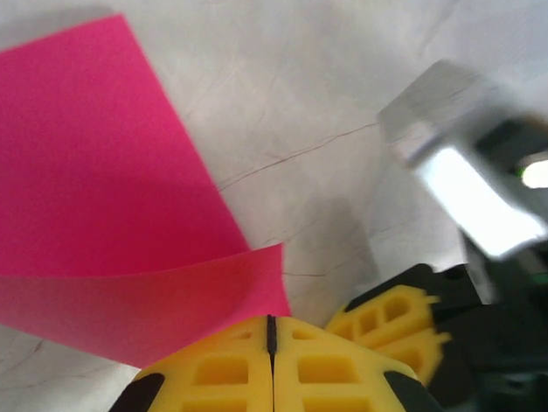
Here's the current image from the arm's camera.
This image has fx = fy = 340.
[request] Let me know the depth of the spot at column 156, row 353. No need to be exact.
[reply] Around 0.10 meters.
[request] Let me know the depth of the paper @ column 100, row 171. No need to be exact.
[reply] Around 0.09 meters.
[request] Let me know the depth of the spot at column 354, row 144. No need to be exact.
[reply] Around 0.14 meters.
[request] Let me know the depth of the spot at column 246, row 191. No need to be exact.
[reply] Around 0.12 meters.
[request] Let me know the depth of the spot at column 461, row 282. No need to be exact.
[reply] Around 0.11 meters.
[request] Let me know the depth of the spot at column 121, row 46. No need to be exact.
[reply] Around 0.09 meters.
